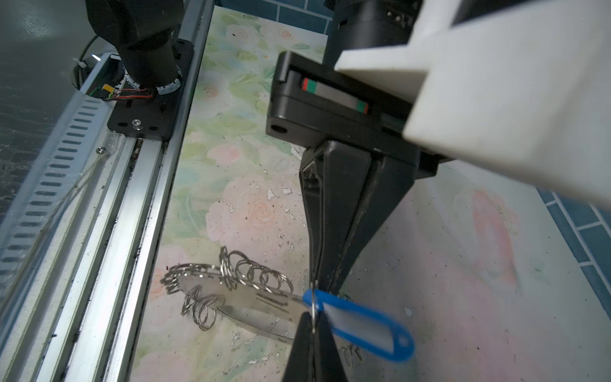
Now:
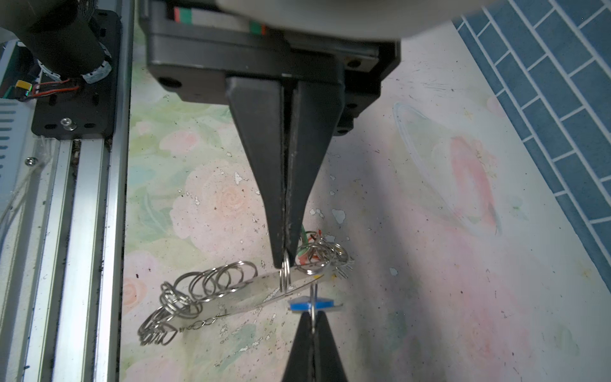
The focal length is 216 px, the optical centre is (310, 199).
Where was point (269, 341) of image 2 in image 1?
[278, 359]
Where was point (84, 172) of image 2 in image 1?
[140, 166]
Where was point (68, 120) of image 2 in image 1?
[138, 121]
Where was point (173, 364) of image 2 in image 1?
[184, 363]
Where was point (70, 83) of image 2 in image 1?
[145, 92]
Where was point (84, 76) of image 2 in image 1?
[158, 88]
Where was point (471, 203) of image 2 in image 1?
[491, 257]
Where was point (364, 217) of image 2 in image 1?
[384, 252]
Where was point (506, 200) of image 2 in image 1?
[528, 260]
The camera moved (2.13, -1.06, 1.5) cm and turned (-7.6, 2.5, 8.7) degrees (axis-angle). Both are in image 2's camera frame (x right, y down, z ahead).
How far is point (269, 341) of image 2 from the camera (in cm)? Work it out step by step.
Same point in image 1: (278, 359)
Lens distortion: small, but non-square pixels can throw off triangulation
Depth by eye ≈ 22.6 cm
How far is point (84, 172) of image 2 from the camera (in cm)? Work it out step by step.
Same point in image 1: (140, 166)
Lens distortion: small
Corrected for the turn = (140, 166) rotated by (7.6, -2.5, -8.7) degrees = (115, 163)
Disparity in x = 115 − 84 = 31 px
Pixels from centre = 115 − 310 = -195 px
Depth = (focal length × move right − pixels from centre × move ahead) ÷ disparity = (216 × 2.13 − (-195) × 1.5) ÷ 31 = (460.08 − (-292.5)) ÷ 31 = 752.58 ÷ 31 = 24.3 cm
